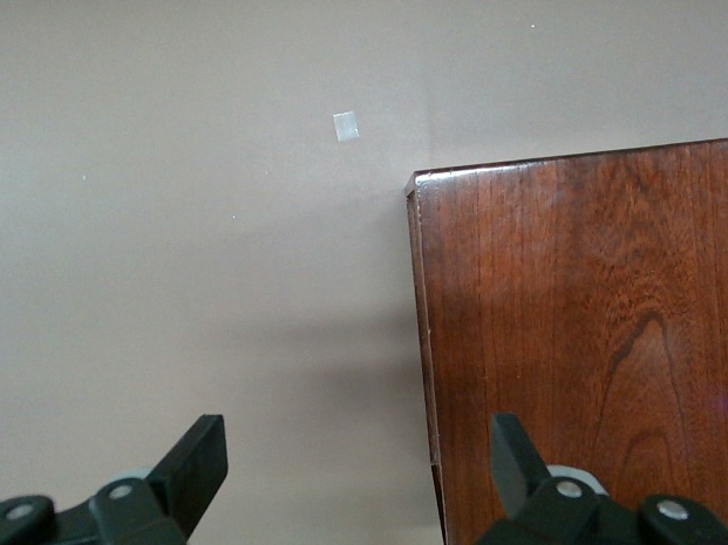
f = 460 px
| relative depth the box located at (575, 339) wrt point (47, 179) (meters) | -0.214 |
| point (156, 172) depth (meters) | 0.523 |
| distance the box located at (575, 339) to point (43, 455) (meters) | 0.639 |
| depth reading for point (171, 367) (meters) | 0.551 |
